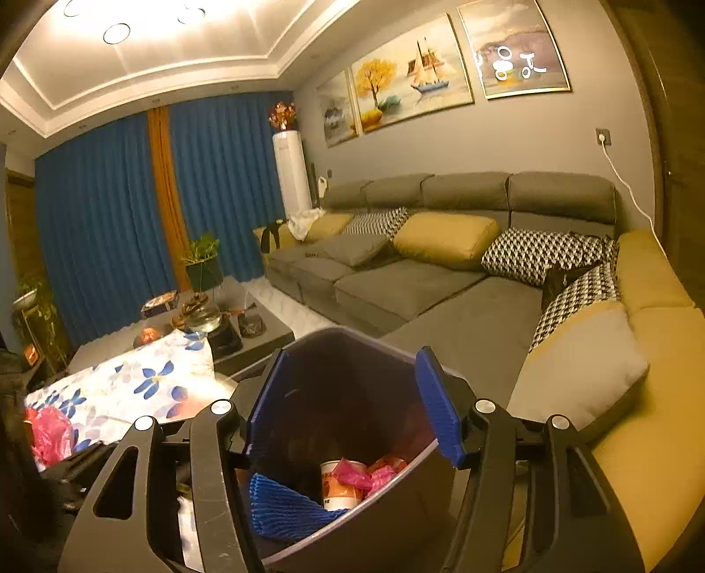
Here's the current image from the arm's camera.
Question: What is the direct line distance between point (155, 106) and point (469, 237) in meters? Answer in a sentence.
Answer: As the crow flies, point (155, 106) to point (469, 237) is 3.43 m.

Question: For this photo, is point (276, 255) or point (309, 359) closer to the camera? Answer in a sentence.
Answer: In the depth comparison of point (276, 255) and point (309, 359), the closer one is point (309, 359).

Question: Camera-wise, point (371, 211) or point (518, 239), which is closer? Answer in a sentence.
Answer: Between point (371, 211) and point (518, 239), the one that comes first in depth is point (518, 239).

Question: Is point (469, 237) further away from the camera than point (155, 106)? Return a boolean.
Answer: false

Question: How much is the distance from point (518, 239) to point (199, 176) in meters? Answer in a sentence.
Answer: The Euclidean distance from point (518, 239) to point (199, 176) measures 3.10 m.

Question: What's the camera depth reading for point (199, 176) in meters? Answer in a sentence.
Answer: Seen from the camera, point (199, 176) lies at a depth of 2.58 m.

Question: Point (371, 211) from point (276, 255), distance in meters? Answer in a sentence.
Answer: The actual distance between point (371, 211) and point (276, 255) is close to 0.92 m.

